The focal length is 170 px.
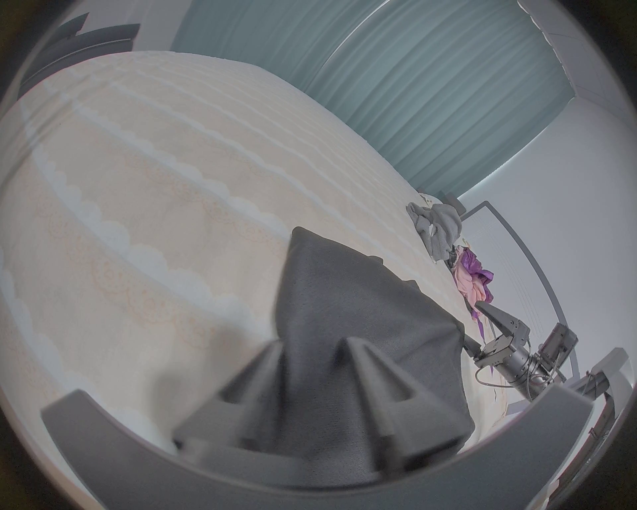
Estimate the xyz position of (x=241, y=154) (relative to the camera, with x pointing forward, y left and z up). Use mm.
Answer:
(158, 82, 107)

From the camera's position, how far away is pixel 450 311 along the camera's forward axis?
0.316 meters

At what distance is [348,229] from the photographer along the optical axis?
20.7 centimetres

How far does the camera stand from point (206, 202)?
109 mm

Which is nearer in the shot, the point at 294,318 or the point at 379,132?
the point at 294,318

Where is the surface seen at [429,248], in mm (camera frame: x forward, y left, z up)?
(402, -292, 18)

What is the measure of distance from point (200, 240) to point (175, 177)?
0.061 m

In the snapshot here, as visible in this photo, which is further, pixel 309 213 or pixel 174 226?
pixel 309 213

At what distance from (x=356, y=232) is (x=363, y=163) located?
36.8 centimetres

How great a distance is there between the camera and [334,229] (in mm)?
189

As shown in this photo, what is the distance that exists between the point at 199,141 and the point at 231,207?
0.093 m

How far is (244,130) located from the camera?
186mm

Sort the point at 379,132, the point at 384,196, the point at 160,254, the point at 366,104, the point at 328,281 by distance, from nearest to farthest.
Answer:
1. the point at 160,254
2. the point at 328,281
3. the point at 384,196
4. the point at 366,104
5. the point at 379,132

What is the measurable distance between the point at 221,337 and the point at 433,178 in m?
1.893

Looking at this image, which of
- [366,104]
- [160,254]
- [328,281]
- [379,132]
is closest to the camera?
[160,254]

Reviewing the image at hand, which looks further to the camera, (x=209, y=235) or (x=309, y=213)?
(x=309, y=213)

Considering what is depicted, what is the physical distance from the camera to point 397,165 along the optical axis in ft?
4.449

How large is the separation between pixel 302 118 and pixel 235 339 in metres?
0.496

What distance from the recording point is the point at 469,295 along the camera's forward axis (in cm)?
47.5

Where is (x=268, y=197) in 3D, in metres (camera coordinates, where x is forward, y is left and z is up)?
(0.151, 0.045, 0.053)

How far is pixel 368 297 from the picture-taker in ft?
0.477

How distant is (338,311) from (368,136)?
5.130 feet

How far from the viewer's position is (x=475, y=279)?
46.9cm
